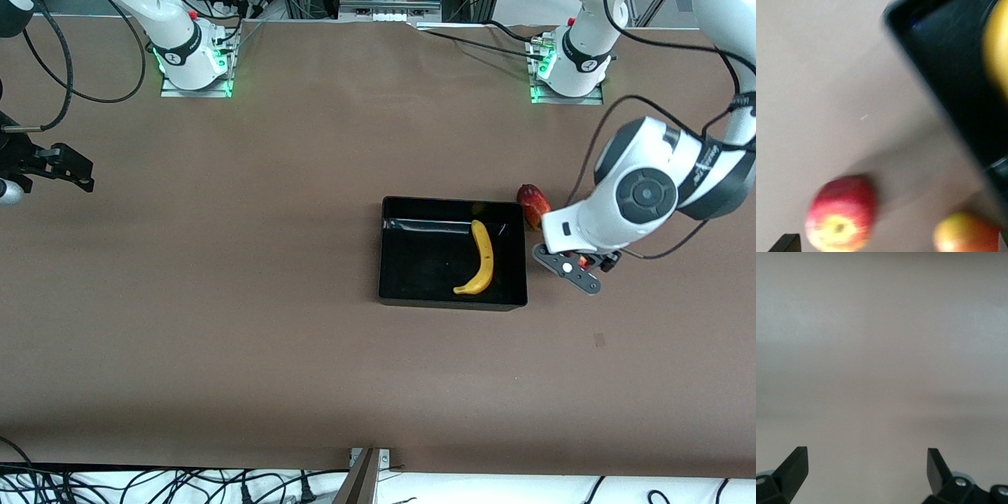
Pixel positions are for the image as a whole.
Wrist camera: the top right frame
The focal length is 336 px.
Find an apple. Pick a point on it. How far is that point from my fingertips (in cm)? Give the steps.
Where the fingertips would meet: pixel (902, 239), depth ~ 16.4 cm
Apple: pixel (841, 215), depth ~ 31.2 cm
Forward = object depth - fingertip depth = 31.2 - 16.4 = 14.8 cm
Right of the fingertips ~ -6.6 cm
Down from the fingertips ~ 3.3 cm
Total distance = sqrt(forward**2 + right**2 + down**2) = sqrt(14.8**2 + (-6.6)**2 + 3.3**2) = 16.5 cm
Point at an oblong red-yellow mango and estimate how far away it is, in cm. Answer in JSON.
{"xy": [968, 249], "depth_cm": 33.8}
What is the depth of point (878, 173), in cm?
36.6
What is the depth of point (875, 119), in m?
0.35
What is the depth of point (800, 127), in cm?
35.0
